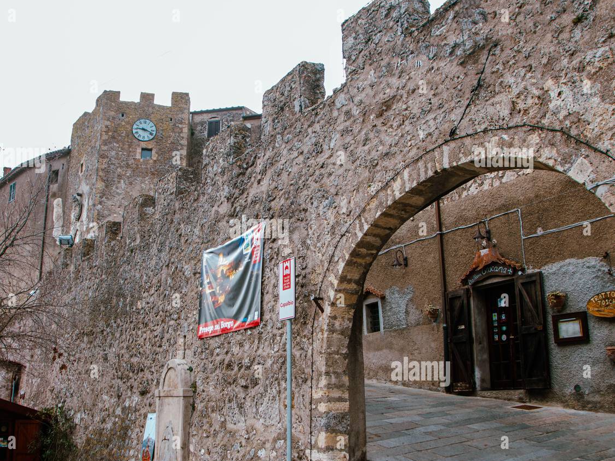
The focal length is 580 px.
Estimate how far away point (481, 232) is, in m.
8.73
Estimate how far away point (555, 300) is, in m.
7.60
